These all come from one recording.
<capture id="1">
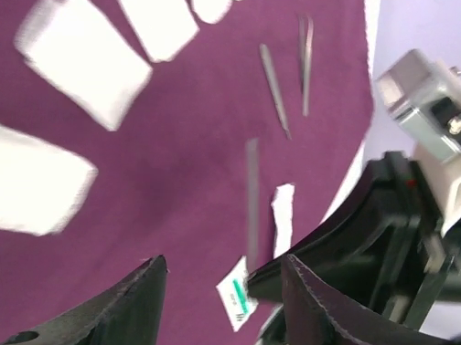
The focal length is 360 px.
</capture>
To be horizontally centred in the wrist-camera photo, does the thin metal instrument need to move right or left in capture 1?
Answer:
left
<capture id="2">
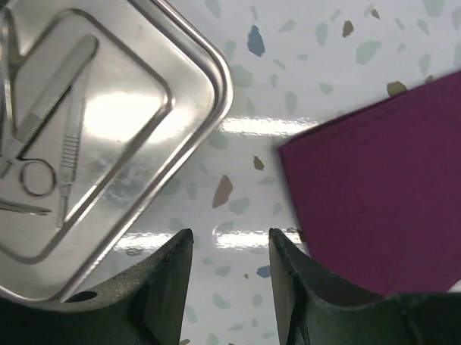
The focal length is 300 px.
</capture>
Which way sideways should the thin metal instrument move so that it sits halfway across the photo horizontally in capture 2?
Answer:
right
